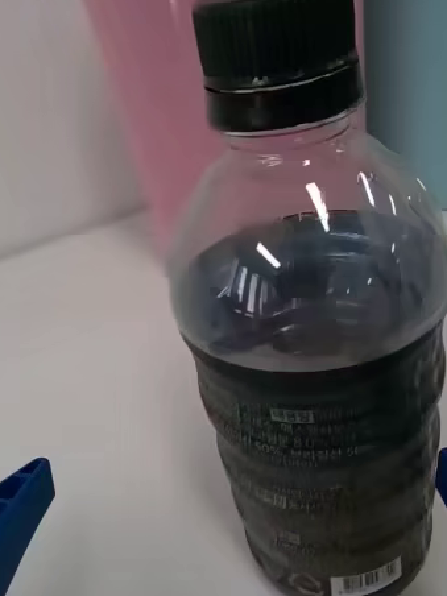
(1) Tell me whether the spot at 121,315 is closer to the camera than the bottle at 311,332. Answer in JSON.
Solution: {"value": false}
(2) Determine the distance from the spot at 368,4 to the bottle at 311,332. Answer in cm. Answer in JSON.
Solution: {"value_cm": 30.4}
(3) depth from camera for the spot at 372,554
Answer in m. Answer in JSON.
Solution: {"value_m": 0.135}
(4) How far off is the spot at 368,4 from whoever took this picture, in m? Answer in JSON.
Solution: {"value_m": 0.325}
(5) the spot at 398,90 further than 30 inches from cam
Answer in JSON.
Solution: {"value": false}
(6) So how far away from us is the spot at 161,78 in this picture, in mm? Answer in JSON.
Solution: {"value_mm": 268}
